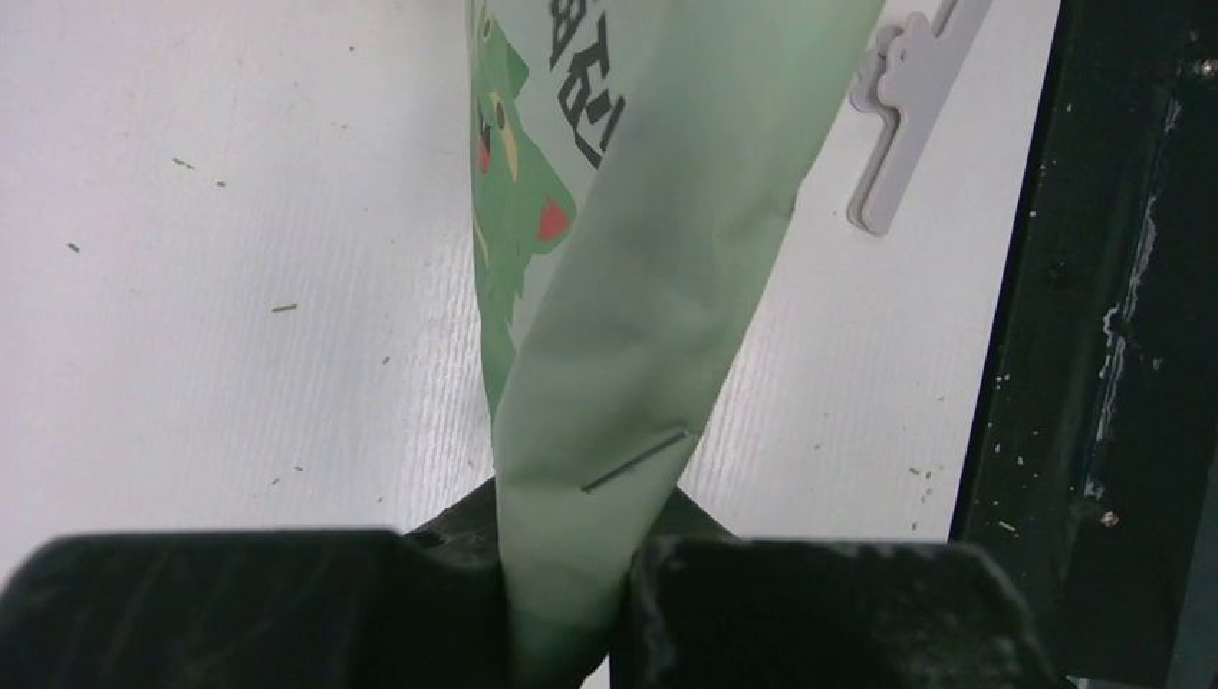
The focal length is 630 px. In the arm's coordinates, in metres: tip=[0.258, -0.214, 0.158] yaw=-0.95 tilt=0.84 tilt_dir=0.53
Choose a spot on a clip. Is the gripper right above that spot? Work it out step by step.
Clip: pixel (905, 115)
Going straight down, the gripper lands at: (579, 370)
Error right in the image ≈ 0.160 m
Error up in the image ≈ 0.124 m
Image right, in the arm's axes = (cos(yaw), sin(yaw)) = (cos(-0.95), sin(-0.95)) = (0.582, -0.813)
Image up, in the arm's axes = (-sin(yaw), cos(yaw)) = (0.813, 0.582)
Move = error right · image right + error up · image up = 0.160 · (0.582, -0.813) + 0.124 · (0.813, 0.582) = (0.194, -0.058) m
Target = tip + move = (0.258, -0.214) + (0.194, -0.058) = (0.452, -0.272) m
Distance to move = √(0.194² + (-0.058)²) = 0.202 m
Lined up (within 0.02 m)? 0.202 ≥ 0.02, so no
